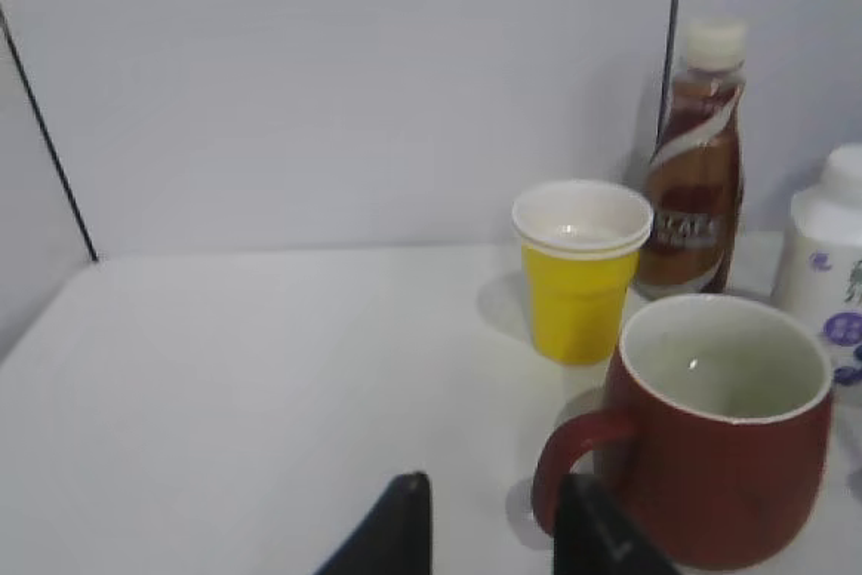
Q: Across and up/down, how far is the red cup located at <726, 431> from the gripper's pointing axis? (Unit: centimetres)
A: 8 centimeters to the right; 5 centimeters down
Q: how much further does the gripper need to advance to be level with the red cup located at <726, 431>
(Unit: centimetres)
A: About 13 centimeters
